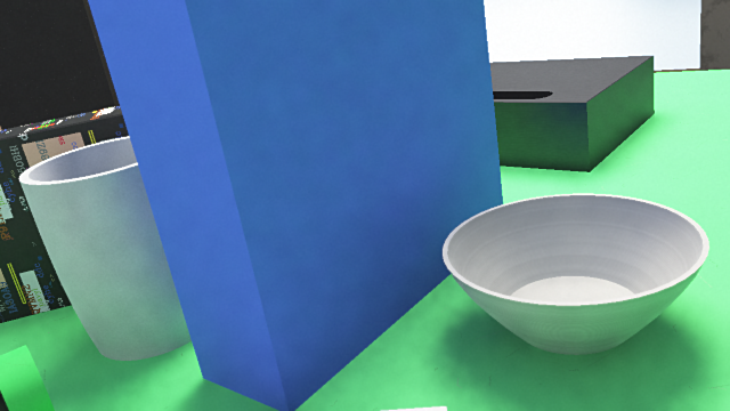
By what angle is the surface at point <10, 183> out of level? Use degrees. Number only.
90
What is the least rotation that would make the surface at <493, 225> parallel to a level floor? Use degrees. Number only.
63
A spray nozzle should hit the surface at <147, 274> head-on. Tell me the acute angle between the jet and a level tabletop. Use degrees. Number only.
3
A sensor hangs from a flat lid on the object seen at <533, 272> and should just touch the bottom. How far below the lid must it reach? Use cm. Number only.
3.2
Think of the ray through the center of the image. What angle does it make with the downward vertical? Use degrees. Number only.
69
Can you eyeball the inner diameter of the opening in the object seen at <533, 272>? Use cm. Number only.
9.9
